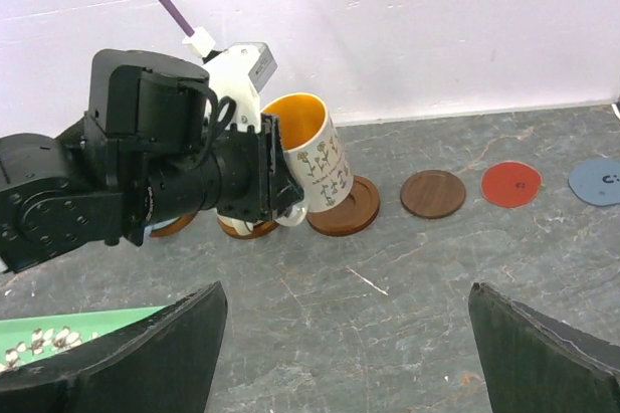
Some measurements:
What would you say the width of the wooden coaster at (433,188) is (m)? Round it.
0.09 m
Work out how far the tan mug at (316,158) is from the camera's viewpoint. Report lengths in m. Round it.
0.46 m
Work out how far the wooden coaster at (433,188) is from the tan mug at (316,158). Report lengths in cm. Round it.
22 cm
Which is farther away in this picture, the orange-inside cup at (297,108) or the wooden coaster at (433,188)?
the wooden coaster
